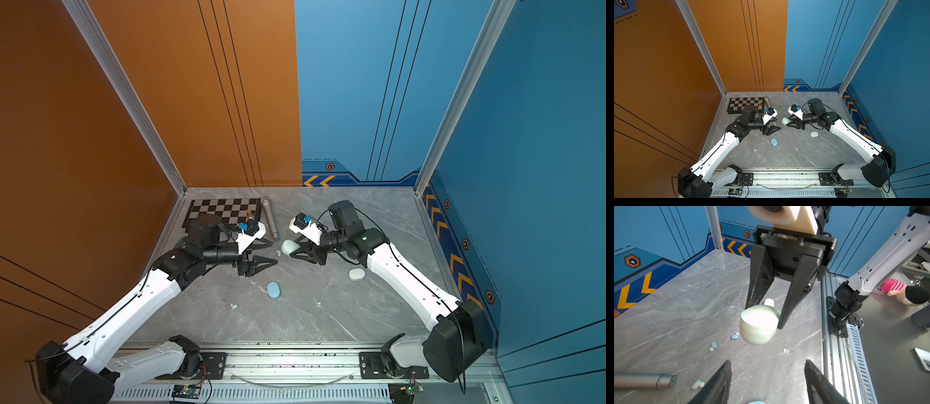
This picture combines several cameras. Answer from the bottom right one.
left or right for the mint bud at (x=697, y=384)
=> To reach the mint bud at (x=697, y=384), the hand has to go left.
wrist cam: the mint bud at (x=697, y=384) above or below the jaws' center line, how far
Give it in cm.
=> According to the wrist camera, the mint bud at (x=697, y=384) sits relative to the claw's center line at 21.2 cm down.
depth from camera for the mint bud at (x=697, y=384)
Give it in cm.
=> The distance between the lens and the mint bud at (x=697, y=384) is 28.3 cm.
